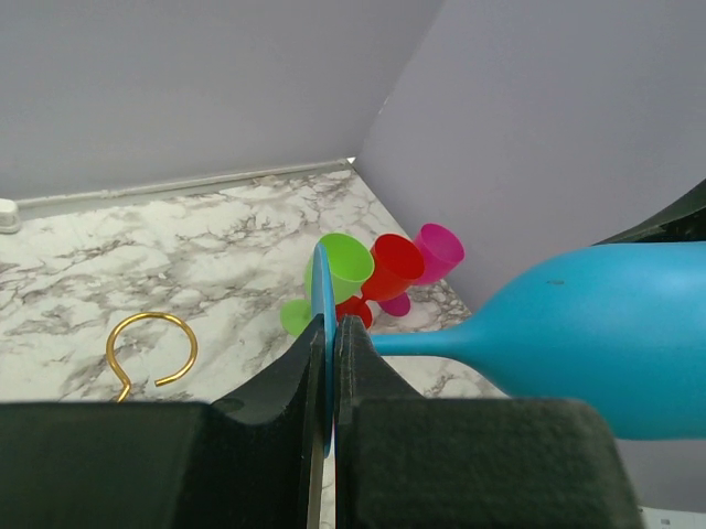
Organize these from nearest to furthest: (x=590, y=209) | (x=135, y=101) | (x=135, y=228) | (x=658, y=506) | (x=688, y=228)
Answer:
(x=688, y=228) → (x=135, y=101) → (x=135, y=228) → (x=590, y=209) → (x=658, y=506)

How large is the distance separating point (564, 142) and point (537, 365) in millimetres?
674

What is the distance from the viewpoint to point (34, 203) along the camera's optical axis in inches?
23.76

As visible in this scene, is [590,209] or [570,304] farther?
[590,209]

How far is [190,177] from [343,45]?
0.352 meters

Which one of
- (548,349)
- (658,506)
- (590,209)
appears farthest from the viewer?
(658,506)

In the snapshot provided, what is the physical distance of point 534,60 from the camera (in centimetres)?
71.1

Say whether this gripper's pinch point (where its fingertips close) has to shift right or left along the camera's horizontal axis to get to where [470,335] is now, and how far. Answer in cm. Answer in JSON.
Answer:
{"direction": "right", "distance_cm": 4.9}

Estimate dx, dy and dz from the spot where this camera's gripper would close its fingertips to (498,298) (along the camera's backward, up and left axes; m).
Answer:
(-0.018, 0.008, -0.062)

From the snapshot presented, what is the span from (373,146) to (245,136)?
0.337m

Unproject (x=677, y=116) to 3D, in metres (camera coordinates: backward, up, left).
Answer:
(-0.597, 0.215, -0.448)

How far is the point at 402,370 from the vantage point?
28.02 inches

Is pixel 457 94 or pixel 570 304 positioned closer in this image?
pixel 570 304

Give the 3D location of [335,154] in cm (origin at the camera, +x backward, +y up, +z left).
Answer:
(-99.1, 26.5, 4.9)

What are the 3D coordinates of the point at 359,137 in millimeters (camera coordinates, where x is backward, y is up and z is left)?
(-989, 305, -5)

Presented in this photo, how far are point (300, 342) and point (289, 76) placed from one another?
70.5cm

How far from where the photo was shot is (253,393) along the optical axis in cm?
8.1

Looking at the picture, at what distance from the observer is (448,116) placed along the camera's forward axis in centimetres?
84.9

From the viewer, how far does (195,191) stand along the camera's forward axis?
2.468ft

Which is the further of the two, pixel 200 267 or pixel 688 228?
pixel 200 267

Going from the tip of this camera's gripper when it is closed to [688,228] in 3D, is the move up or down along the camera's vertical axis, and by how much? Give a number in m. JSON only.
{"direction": "up", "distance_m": 0.043}

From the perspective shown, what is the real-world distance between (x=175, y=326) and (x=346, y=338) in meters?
0.533

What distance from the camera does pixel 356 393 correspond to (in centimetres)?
8.0

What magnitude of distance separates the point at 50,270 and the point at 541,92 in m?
0.784

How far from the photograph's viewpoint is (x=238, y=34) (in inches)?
23.84

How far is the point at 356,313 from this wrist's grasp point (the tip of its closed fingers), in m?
0.589

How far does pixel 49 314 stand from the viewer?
525mm
